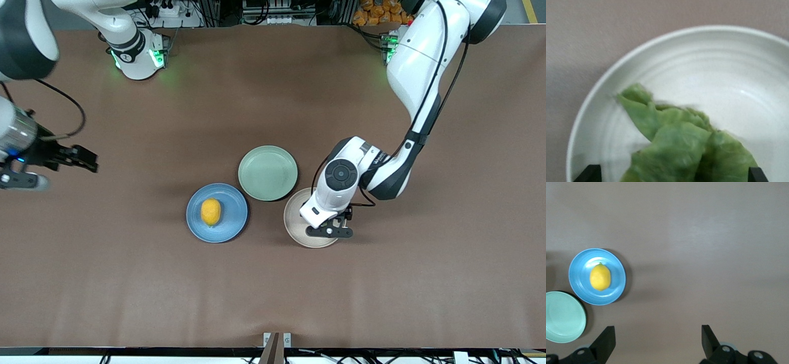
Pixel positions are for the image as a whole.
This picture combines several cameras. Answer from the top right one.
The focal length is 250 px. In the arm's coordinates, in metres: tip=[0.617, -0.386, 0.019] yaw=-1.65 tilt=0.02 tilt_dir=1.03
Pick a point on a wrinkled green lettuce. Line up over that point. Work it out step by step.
Wrinkled green lettuce: pixel (683, 175)
Spot straight below the gripper: (675, 175)
Error right in the image ~ 0.005 m
Error up in the image ~ -0.001 m
Image right, in the arm's axes = (cos(yaw), sin(yaw)) = (cos(-1.65), sin(-1.65)) = (-0.079, -0.997)
Image up, in the arm's axes = (-sin(yaw), cos(yaw)) = (0.997, -0.079)
Move = error right * image right + error up * image up = 0.005 * (-0.079, -0.997) + (-0.001) * (0.997, -0.079) = (-0.001, -0.005) m
New position = tip + move = (0.617, -0.386) + (-0.001, -0.005) = (0.616, -0.391) m
Length of the move = sqrt((-0.001)**2 + (-0.005)**2) = 0.005 m
Already lined up (within 0.02 m)? 0.005 < 0.02, so yes
